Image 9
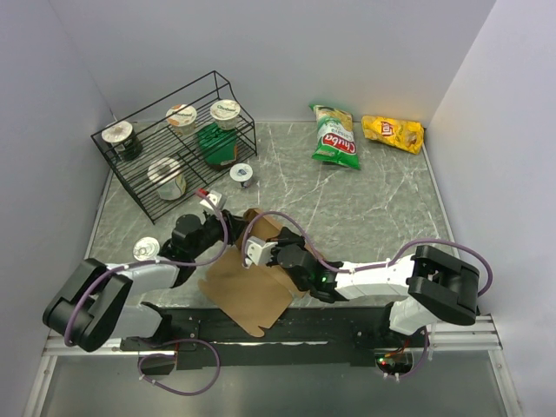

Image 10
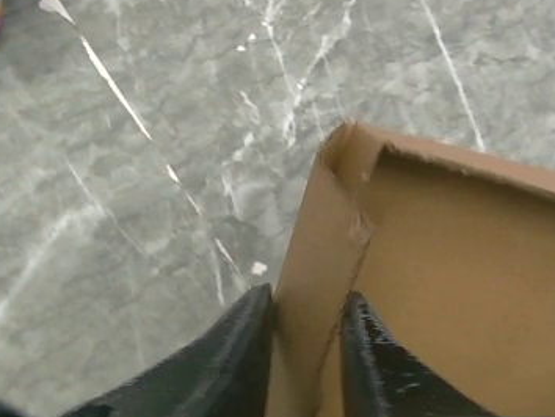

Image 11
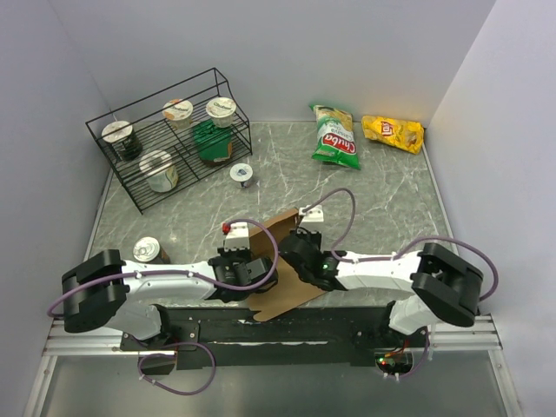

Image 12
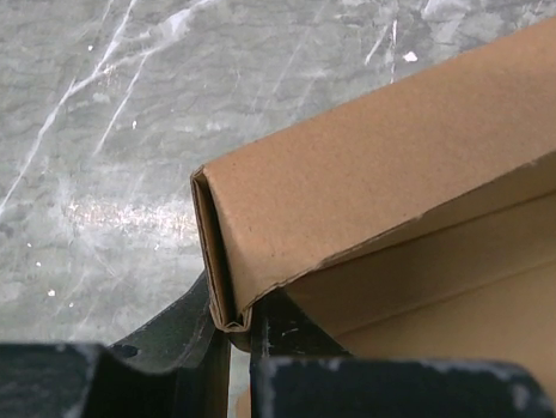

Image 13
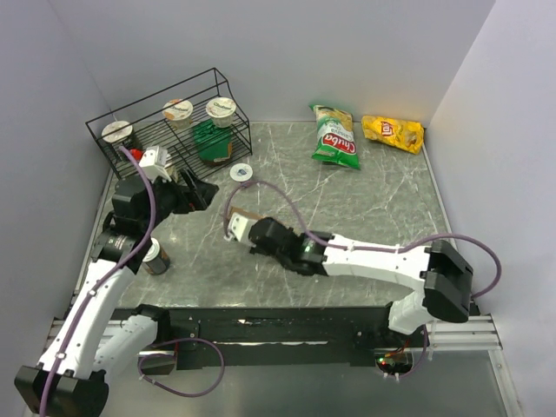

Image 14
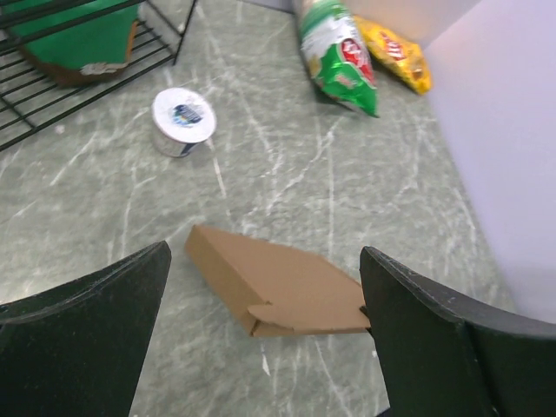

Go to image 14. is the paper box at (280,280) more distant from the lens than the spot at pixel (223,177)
Nope.

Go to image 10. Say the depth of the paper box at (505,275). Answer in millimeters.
187 mm.

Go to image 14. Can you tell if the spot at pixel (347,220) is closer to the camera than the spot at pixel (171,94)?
Nope.

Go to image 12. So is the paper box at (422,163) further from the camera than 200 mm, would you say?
Nope.

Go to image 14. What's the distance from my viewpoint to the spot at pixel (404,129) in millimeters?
731 mm.

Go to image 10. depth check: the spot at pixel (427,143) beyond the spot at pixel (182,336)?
Nope.

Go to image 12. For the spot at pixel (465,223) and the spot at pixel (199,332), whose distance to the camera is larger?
The spot at pixel (465,223).

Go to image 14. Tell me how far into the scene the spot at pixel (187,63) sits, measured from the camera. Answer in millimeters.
499 mm.

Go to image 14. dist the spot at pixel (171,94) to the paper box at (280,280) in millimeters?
247 mm.

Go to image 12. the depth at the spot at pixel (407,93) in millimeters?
117 mm.

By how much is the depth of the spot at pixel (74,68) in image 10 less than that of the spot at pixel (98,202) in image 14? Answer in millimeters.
88 mm.

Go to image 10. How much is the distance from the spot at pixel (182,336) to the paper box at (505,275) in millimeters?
124 mm.

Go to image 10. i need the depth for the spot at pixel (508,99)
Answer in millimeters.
355 mm.

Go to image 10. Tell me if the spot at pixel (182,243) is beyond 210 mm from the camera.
Yep.

